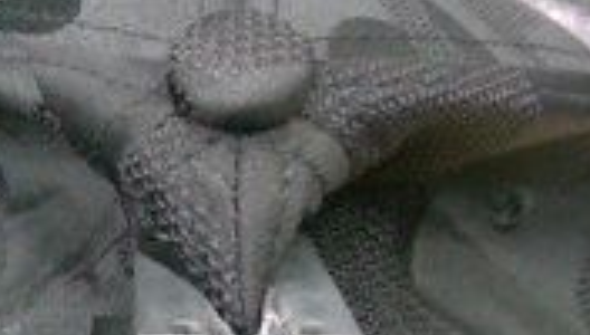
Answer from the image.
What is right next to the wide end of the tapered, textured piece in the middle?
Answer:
A rounded, textured knob-like piece.
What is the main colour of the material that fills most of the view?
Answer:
Most of the material is grey.
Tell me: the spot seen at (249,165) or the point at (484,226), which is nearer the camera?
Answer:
The spot seen at (249,165).
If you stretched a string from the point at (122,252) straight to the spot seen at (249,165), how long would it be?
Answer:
0.9 inches.
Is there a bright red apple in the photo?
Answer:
No, there is no bright red apple in view.
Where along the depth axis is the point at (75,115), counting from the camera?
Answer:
4.1 inches.
